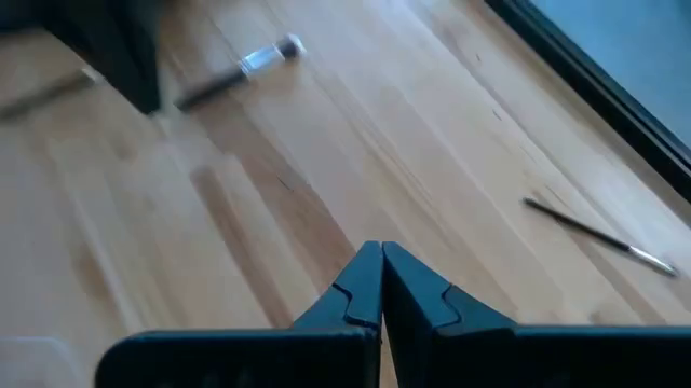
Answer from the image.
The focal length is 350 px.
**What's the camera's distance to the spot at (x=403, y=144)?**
Along the camera's viewing axis, the spot at (x=403, y=144) is 13.3 inches out.

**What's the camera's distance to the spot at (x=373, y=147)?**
Along the camera's viewing axis, the spot at (x=373, y=147) is 13.1 inches out.

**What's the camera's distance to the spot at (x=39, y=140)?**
Along the camera's viewing axis, the spot at (x=39, y=140) is 11.7 inches out.

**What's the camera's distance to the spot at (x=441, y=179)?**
Along the camera's viewing axis, the spot at (x=441, y=179) is 12.9 inches out.

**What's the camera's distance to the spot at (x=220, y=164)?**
Along the camera's viewing axis, the spot at (x=220, y=164) is 12.1 inches out.

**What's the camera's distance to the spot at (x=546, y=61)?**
Along the camera's viewing axis, the spot at (x=546, y=61) is 15.9 inches out.

